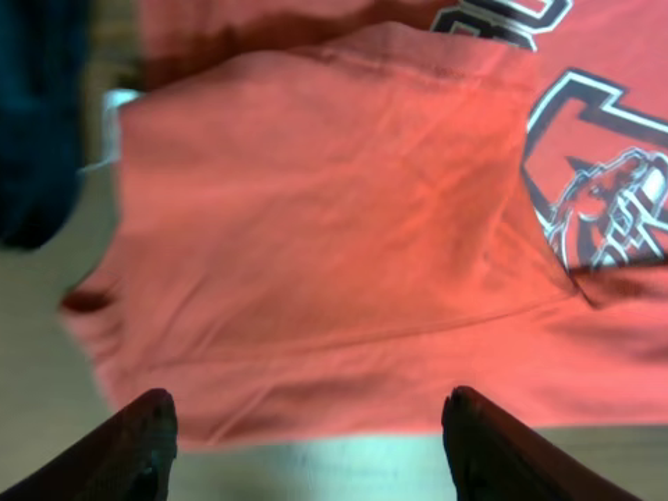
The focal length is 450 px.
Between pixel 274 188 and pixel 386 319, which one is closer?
pixel 274 188

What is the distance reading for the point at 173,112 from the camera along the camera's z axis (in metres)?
0.18

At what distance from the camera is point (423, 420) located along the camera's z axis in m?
0.26

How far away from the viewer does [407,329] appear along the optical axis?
0.23m

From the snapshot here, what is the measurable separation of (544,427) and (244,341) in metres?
0.20

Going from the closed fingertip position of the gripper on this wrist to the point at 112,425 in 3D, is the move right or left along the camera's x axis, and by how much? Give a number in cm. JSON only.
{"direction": "left", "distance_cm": 3.0}

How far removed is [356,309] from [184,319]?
87 mm

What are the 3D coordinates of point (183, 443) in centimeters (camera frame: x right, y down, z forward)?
(-8.7, 11.1, 25.4)

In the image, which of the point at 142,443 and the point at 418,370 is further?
the point at 418,370

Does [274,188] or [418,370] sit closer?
[274,188]

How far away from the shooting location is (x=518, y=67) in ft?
0.62

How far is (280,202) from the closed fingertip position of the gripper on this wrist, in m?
0.13

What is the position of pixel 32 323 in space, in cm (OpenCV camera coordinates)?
(-15.3, 3.7, 21.9)

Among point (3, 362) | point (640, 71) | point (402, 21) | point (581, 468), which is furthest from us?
point (3, 362)

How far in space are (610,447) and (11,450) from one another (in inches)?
14.66

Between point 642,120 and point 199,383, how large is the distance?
0.25 meters

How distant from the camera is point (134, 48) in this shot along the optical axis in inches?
6.85

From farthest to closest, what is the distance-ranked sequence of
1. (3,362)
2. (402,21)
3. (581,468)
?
(3,362), (402,21), (581,468)

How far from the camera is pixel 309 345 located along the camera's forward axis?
0.760ft

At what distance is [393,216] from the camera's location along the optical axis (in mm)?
213

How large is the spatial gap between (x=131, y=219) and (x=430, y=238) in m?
0.14

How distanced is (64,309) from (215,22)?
0.503 feet

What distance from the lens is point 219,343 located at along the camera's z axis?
229 mm

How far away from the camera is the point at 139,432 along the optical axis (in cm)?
7.4

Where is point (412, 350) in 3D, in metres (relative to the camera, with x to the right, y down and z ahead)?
(0.041, 0.052, 0.240)

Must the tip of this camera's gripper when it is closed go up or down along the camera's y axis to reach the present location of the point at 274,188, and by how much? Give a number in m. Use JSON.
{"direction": "up", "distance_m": 0.062}

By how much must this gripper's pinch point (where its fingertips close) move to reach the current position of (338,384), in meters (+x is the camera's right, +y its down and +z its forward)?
(0.008, 0.039, 0.152)
